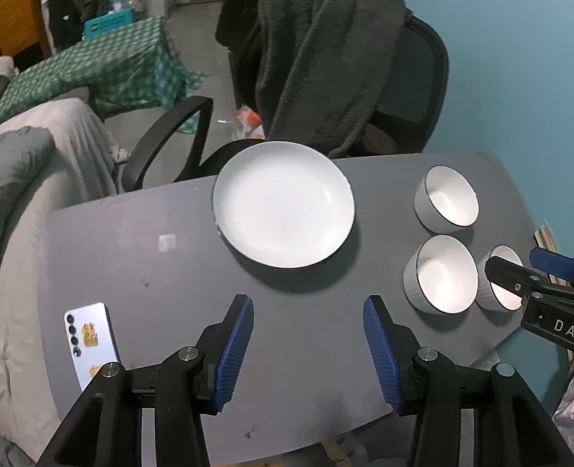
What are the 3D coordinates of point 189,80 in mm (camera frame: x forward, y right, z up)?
(1263, -546, 822)

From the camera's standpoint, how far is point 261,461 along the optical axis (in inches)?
9.48

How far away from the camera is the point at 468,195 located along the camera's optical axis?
0.36 m

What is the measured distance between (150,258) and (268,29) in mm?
426

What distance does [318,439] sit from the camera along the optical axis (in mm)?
245

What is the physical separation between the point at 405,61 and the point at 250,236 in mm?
418

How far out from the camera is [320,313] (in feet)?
1.00

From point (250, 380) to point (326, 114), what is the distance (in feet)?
1.60

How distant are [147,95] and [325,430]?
1.47m

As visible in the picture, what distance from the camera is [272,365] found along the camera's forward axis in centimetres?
27.5

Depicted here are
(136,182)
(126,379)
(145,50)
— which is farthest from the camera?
(145,50)

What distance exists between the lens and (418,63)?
38.9 centimetres

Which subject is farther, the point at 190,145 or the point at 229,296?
the point at 190,145

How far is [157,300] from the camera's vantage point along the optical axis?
0.28m

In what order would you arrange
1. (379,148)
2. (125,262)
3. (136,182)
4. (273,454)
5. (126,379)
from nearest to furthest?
(126,379), (273,454), (125,262), (136,182), (379,148)

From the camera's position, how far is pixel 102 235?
30.0 centimetres

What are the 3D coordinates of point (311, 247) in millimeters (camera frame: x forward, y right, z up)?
(323, 29, -16)

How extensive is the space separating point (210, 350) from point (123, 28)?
1.73 metres

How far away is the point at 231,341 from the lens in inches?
3.32

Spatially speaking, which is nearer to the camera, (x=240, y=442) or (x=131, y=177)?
(x=240, y=442)

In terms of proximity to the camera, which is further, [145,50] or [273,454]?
[145,50]

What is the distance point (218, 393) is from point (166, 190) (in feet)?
1.06

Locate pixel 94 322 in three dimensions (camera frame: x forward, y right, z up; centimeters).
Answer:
(25.4, -22.8, -10.4)
